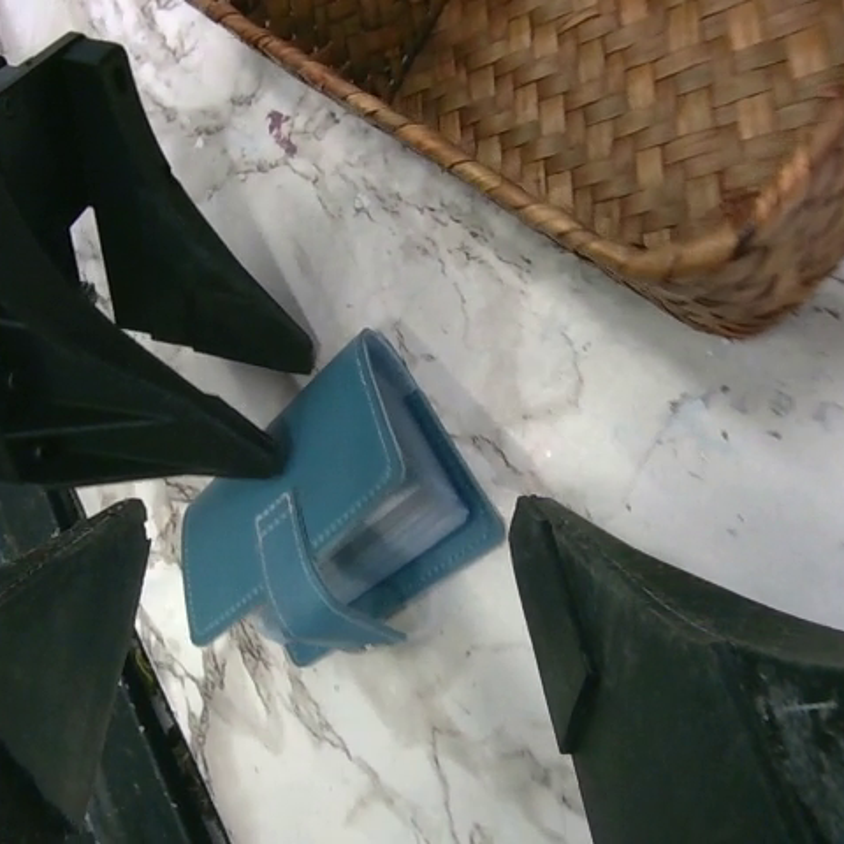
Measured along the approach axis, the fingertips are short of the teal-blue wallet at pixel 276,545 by 3 centimetres.
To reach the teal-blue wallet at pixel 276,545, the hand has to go left.
